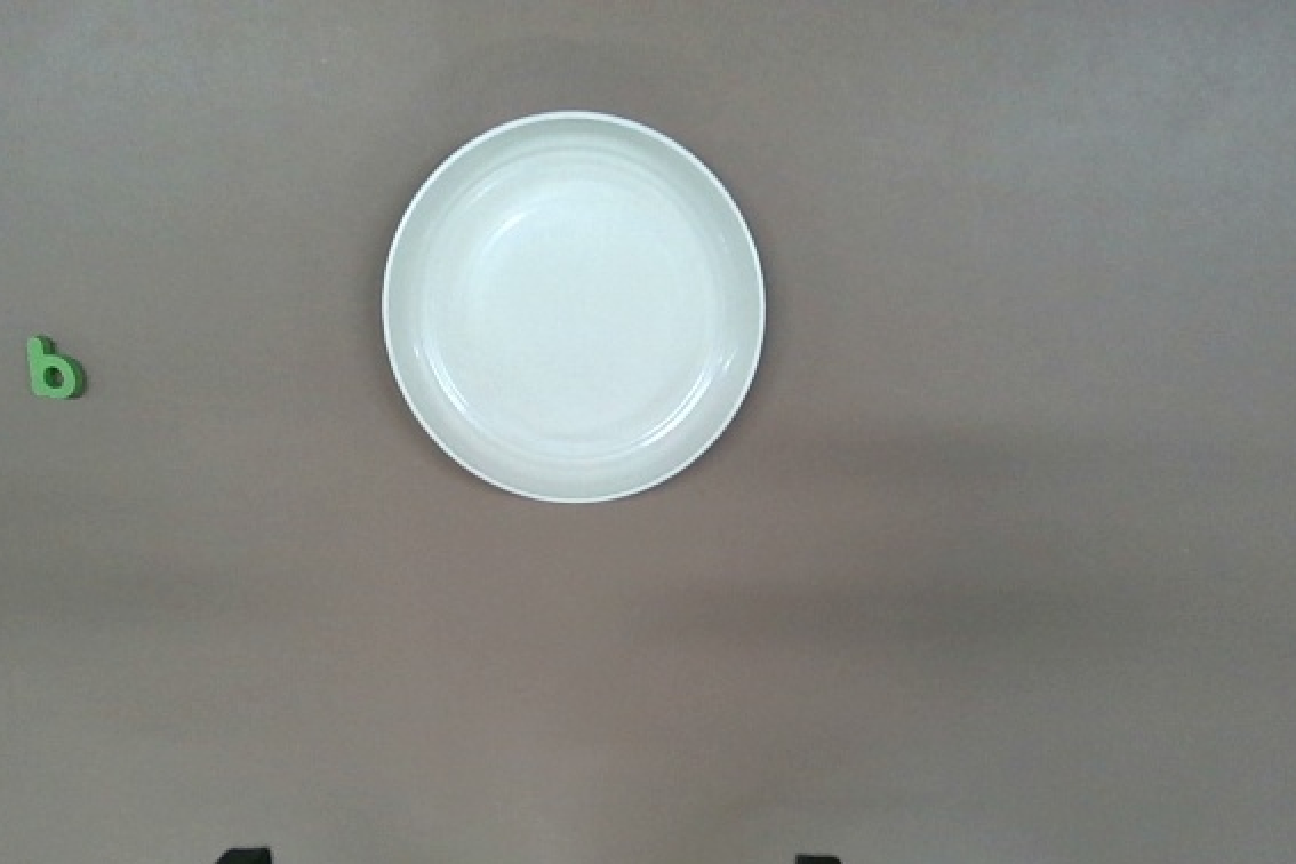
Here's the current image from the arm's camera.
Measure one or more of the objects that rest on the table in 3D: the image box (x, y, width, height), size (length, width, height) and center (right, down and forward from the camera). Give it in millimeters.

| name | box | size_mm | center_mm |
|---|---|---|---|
| white plate | [382, 112, 384, 391] | [192, 192, 18] | [-38, -59, 481] |

